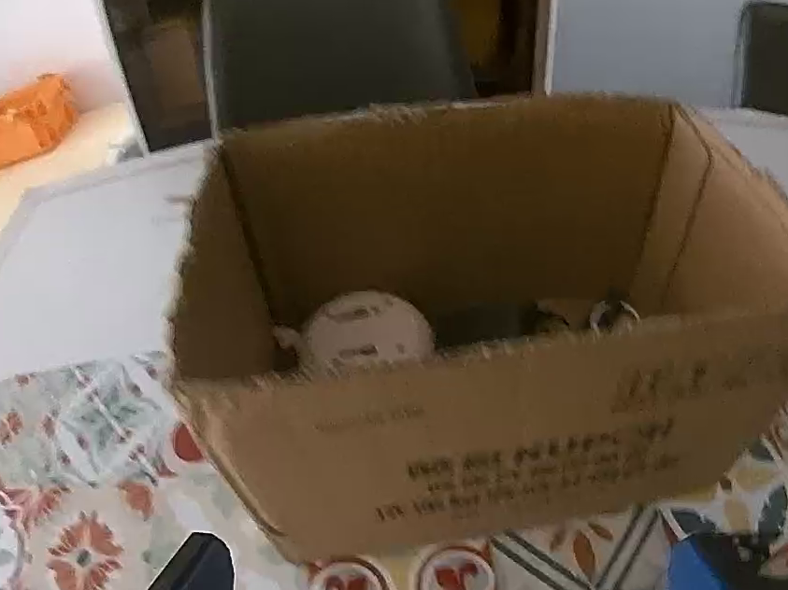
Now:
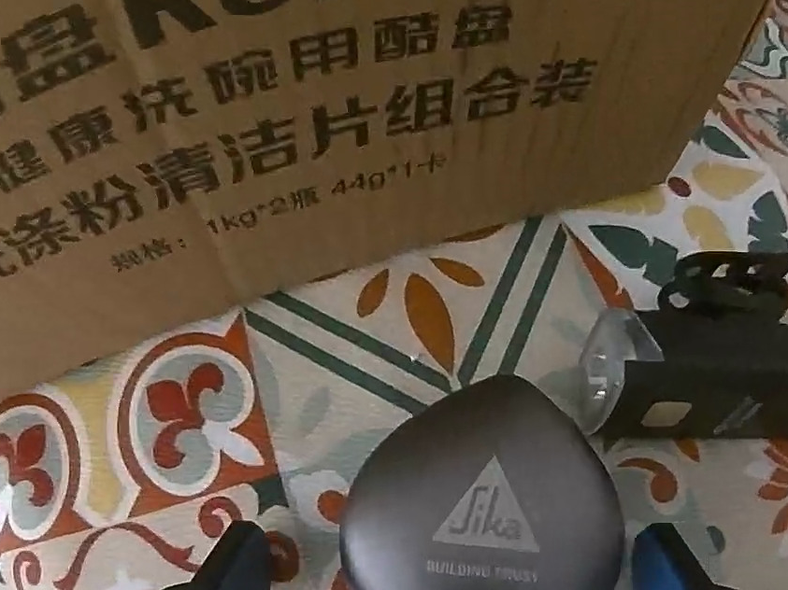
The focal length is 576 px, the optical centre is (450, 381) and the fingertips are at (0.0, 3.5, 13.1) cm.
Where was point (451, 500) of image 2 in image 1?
out of view
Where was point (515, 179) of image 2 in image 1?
[637, 489]
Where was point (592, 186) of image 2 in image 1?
[676, 488]
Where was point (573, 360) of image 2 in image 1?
[651, 582]
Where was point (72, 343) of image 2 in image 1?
[400, 541]
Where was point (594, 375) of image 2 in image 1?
out of view
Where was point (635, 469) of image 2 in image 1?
out of view
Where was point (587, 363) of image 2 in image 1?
[657, 586]
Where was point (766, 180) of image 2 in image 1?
[782, 476]
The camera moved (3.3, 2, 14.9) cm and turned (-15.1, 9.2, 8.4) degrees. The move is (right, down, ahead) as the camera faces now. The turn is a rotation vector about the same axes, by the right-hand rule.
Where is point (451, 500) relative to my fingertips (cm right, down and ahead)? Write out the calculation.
In image 1: out of view, so can't triangulate
Estimated depth: about 10.0 cm
Right of the camera = (x - centre x) * depth / focal length = (451 - 450) * 10.0 / 576 = 0.0 cm
Down from the camera = (y - centre y) * depth / focal length = (500 - 381) * 10.0 / 576 = 2.1 cm
From the fingertips = (right, down, depth) - fingertips = (0.0, 2.1, 10.0) - (0.0, 3.5, 13.1) = (0.0, -1.4, -3.1) cm
Would closing now pinch that exact spot? no
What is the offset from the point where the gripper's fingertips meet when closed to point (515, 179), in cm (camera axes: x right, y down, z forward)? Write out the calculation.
In image 1: (637, 489)
Lens distortion: too large to triangulate
Estimated depth: about 13.3 cm
Right of the camera: about 1.6 cm
Down from the camera: about -4.9 cm
From the fingertips = (right, down, depth) - fingertips = (1.6, -4.9, 13.3) - (0.0, 3.5, 13.1) = (1.6, -8.4, 0.2) cm
Would closing now pinch that exact spot? no
